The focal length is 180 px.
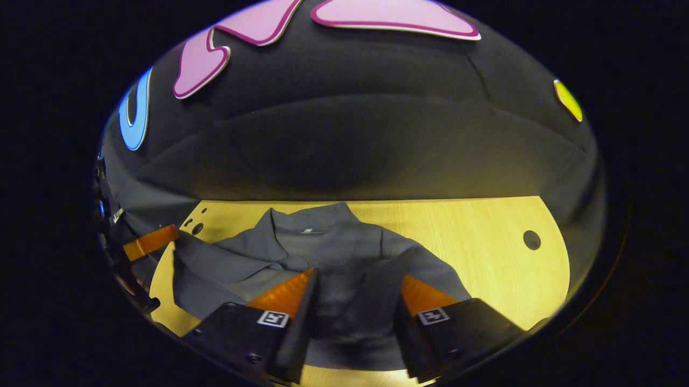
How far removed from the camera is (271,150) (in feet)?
0.746

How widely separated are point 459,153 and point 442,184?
0.276 ft

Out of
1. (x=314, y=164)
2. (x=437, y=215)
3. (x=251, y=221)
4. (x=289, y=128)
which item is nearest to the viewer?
(x=289, y=128)

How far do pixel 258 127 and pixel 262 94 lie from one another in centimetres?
5.5

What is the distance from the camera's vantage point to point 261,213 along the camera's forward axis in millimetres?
388

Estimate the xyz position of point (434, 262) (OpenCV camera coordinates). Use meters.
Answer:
(0.119, 0.098, 0.196)

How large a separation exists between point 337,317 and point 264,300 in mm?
131

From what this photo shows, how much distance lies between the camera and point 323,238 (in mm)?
288

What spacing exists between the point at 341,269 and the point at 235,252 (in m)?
0.214

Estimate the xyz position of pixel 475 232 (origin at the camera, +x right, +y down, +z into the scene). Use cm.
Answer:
(23.7, 7.1, 24.5)

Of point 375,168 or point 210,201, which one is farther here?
point 210,201

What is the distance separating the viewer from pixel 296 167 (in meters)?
0.264

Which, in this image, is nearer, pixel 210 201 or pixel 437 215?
pixel 437 215

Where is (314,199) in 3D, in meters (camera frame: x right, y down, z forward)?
(-0.065, 0.002, 0.362)

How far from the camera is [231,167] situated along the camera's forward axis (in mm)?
267

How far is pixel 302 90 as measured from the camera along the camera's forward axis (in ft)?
0.471

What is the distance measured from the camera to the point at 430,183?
277 millimetres

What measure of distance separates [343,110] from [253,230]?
300mm

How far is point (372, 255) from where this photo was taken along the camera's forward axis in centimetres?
24.0

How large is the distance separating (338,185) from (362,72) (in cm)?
21.2

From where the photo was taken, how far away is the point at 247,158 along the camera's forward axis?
0.798 ft

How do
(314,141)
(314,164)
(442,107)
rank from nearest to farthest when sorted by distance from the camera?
1. (442,107)
2. (314,141)
3. (314,164)
